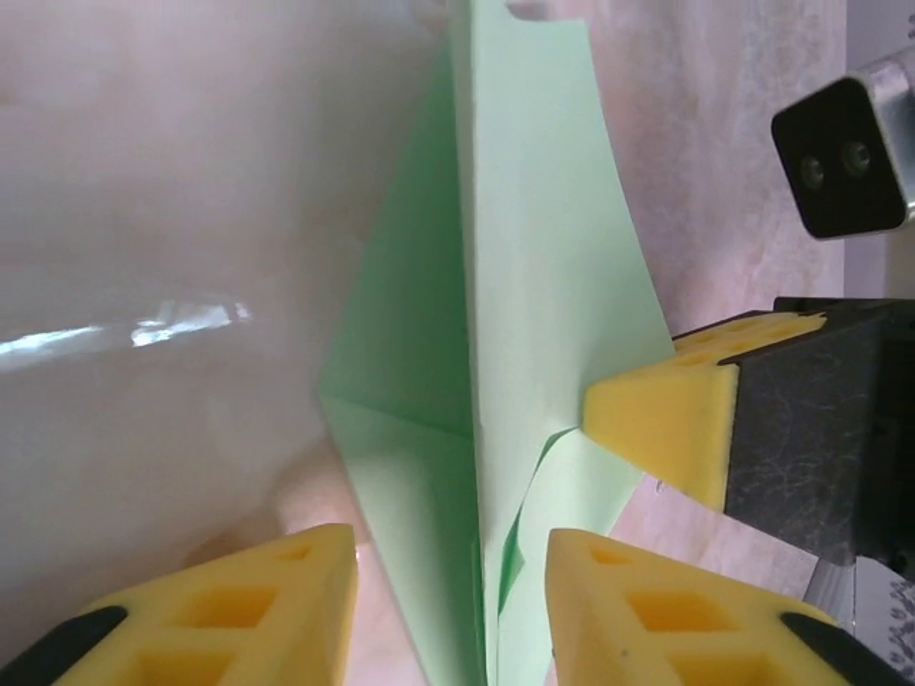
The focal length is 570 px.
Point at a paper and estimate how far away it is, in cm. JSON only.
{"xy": [449, 386], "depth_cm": 12.5}
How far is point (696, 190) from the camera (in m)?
0.234
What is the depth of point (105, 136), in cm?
7.4
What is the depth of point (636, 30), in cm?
18.8
